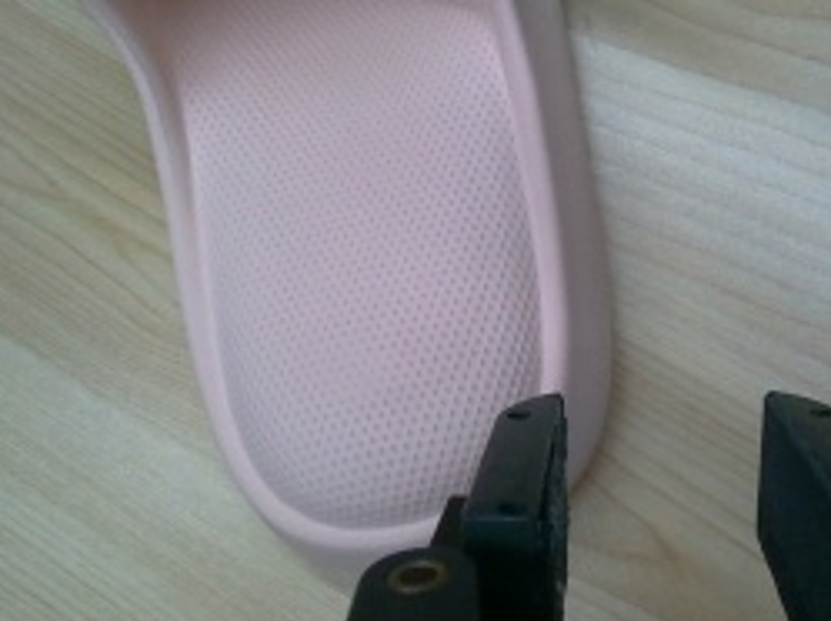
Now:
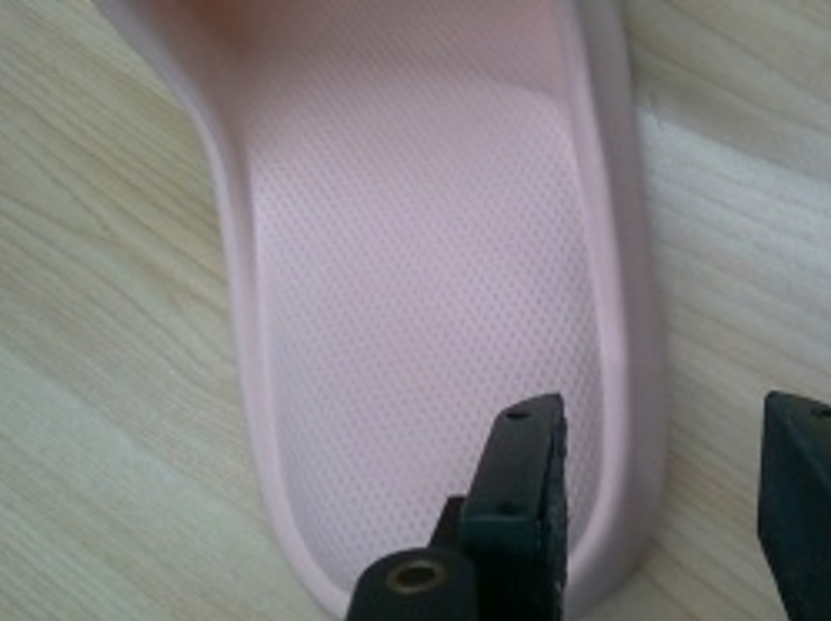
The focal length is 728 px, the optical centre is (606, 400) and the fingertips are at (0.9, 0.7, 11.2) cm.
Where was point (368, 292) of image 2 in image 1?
[304, 221]
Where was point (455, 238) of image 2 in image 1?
[388, 164]
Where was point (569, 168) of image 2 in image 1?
[496, 82]
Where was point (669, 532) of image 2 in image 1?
[619, 443]
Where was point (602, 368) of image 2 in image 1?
[540, 295]
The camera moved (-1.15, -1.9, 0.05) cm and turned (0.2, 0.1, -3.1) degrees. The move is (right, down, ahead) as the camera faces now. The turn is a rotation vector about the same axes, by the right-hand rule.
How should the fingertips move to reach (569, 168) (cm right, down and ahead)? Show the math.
Same point in image 1: (496, 82)
Lens distortion: small
Without the rotation = (496, 82) rotated by (-0.2, -0.1, 3.1) degrees = (512, 79)
Shift in y = 79 - 168 = -89 px
Pixels from centre = 79 - 400 = -321 px
Depth = (focal length * move down - pixels from centre * move ahead) / shift = (728 * (-1.9) - (-321) * 0.05) / (-89) = (-1383.2 - (-16.05)) / (-89) = -1367.15 / (-89) = 15.4 cm
Right of the camera = (x - centre x) * depth / focal length = (569 - 606) * 15.4 / 728 = -0.8 cm
Down from the camera = (y - centre y) * depth / focal length = (168 - 400) * 15.4 / 728 = -4.9 cm
Offset = (right, down, depth) - fingertips = (-0.8, -4.9, 15.4) - (0.9, 0.7, 11.2) = (-1.7, -5.6, 4.2) cm
Would closing now pinch that exact spot? no
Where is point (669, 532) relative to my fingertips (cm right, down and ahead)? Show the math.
Same point in image 1: (619, 443)
Lens distortion: small
Without the rotation = (619, 443) rotated by (-0.2, -0.1, 3.1) degrees = (615, 446)
Shift in y = 446 - 532 = -86 px
Pixels from centre = 446 - 400 = 46 px
Depth = (focal length * move down - pixels from centre * move ahead) / shift = (728 * (-1.9) - 46 * 0.05) / (-86) = (-1383.2 - 2.3) / (-86) = -1385.5 / (-86) = 16.1 cm
Right of the camera = (x - centre x) * depth / focal length = (669 - 606) * 16.1 / 728 = 1.4 cm
Down from the camera = (y - centre y) * depth / focal length = (532 - 400) * 16.1 / 728 = 2.9 cm
Offset = (right, down, depth) - fingertips = (1.4, 2.9, 16.1) - (0.9, 0.7, 11.2) = (0.5, 2.2, 4.9) cm
Would closing now pinch that exact spot? no
